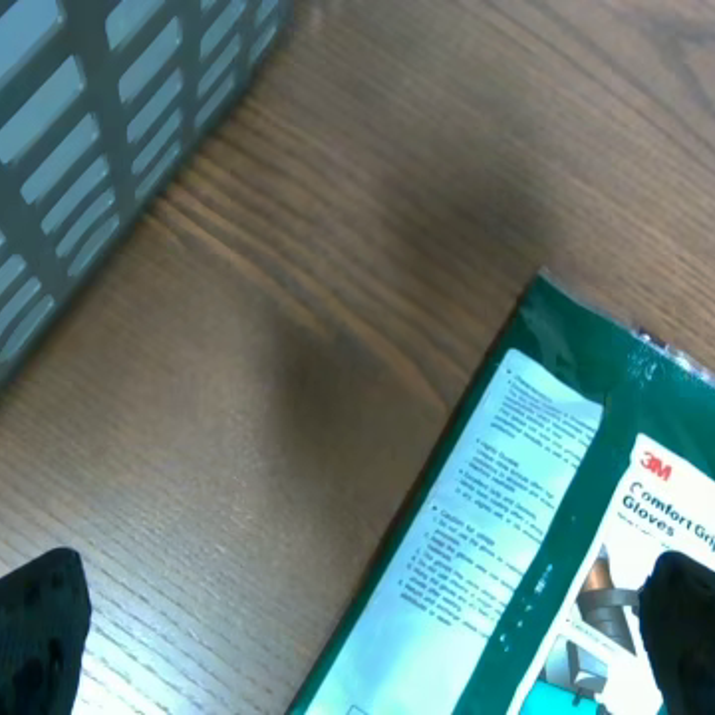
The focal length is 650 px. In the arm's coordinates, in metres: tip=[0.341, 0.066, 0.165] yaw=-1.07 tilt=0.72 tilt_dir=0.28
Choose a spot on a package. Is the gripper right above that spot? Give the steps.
Package: pixel (602, 457)
Spot straight below the gripper: (275, 545)
Offset right in the picture: about 0.139 m
Offset up in the picture: about 0.038 m
Picture right, in the arm's axes = (cos(yaw), sin(yaw)) = (cos(-1.07), sin(-1.07)) = (0.480, -0.877)
Picture up, in the arm's axes = (-sin(yaw), cos(yaw)) = (0.877, 0.480)
Move = offset right * picture right + offset up * picture up = 0.139 * (0.480, -0.877) + 0.038 * (0.877, 0.480) = (0.100, -0.104) m
New position = tip + move = (0.341, 0.066) + (0.100, -0.104) = (0.441, -0.038) m
Length of the move = sqrt(0.100^2 + (-0.104)^2) = 0.144 m
Lined up (within 0.02 m)? 0.144 >= 0.02, so no
